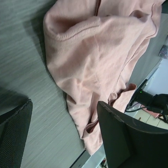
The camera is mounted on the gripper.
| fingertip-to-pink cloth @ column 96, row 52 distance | 6.4 centimetres |
